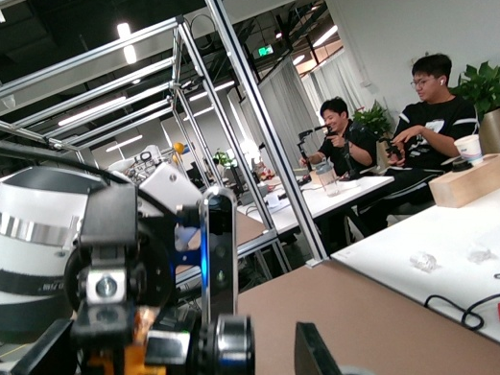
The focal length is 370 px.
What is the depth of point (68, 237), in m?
0.297
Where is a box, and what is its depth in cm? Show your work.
Pixel: (455, 190)
Opposite edges: (465, 171), (477, 198)
Apparent size = √((477 − 465)² + (198 − 171)²) = 30 px
Actual size ≈ 9.7 cm
Distance from the camera = focal length × actual size / apparent size = 370 × 9.7 / 30 = 119.6 cm
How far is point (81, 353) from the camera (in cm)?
14.9
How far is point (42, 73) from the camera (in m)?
1.761
